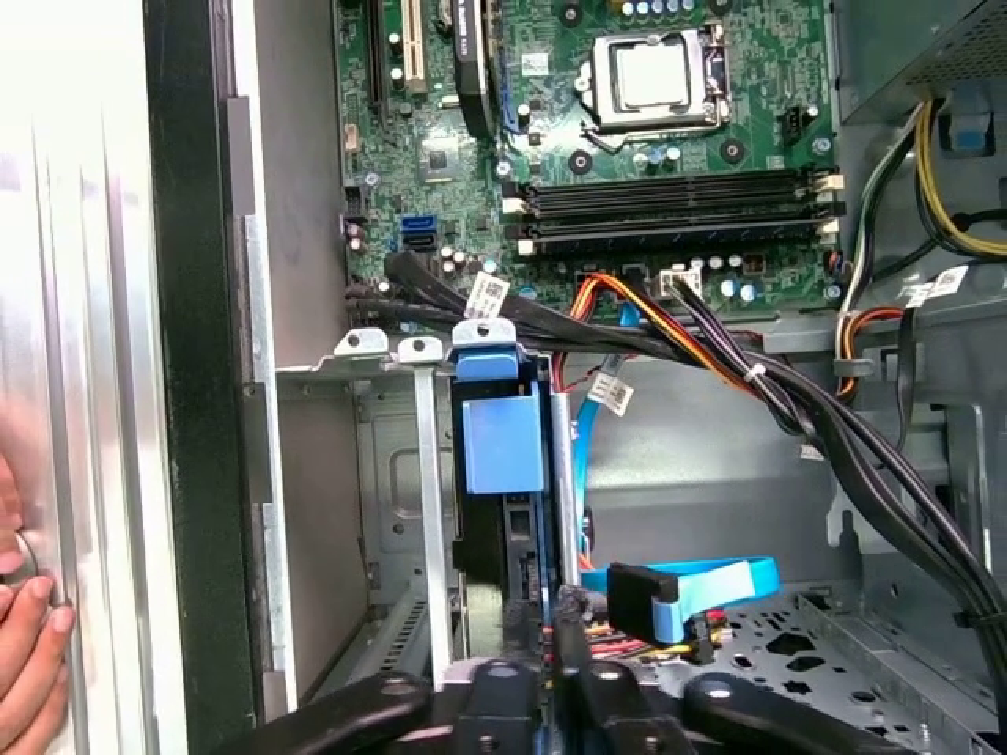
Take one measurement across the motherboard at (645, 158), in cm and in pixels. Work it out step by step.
Actual size ≈ 24.5 cm
Edge pixels: (342, 158), (834, 158)
Apparent size = 834 − 342 = 492 px
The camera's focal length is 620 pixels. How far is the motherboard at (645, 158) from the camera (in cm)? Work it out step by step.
Depth = focal length × actual size / apparent size = 620 × 24.5 / 492 = 30.9 cm
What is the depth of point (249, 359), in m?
0.163
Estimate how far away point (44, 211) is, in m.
0.343
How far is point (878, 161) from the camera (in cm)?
31.0
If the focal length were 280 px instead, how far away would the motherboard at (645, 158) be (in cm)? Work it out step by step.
Depth = focal length × actual size / apparent size = 280 × 24.5 / 492 = 13.9 cm
